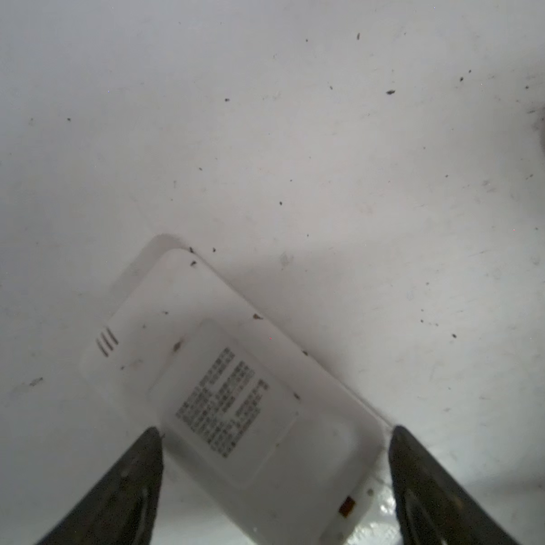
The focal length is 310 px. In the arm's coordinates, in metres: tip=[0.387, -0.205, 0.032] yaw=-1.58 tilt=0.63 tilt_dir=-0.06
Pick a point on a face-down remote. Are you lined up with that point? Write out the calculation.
Face-down remote: pixel (235, 396)
Spot straight below the gripper: (269, 437)
Gap right in the picture ≈ -0.011 m
Gap up in the picture ≈ 0.012 m
Picture right, in the arm's axes = (cos(yaw), sin(yaw)) = (cos(-1.58), sin(-1.58)) = (-0.009, -1.000)
Picture up, in the arm's axes = (-sin(yaw), cos(yaw)) = (1.000, -0.009)
Move = gap right · picture right + gap up · picture up = -0.011 · (-0.009, -1.000) + 0.012 · (1.000, -0.009) = (0.012, 0.011) m
Goal = tip + move = (0.387, -0.205) + (0.012, 0.011) = (0.399, -0.194) m
Length of the move = √(0.012² + 0.011²) = 0.016 m
Lined up (within 0.02 m)? 0.016 < 0.02, so yes
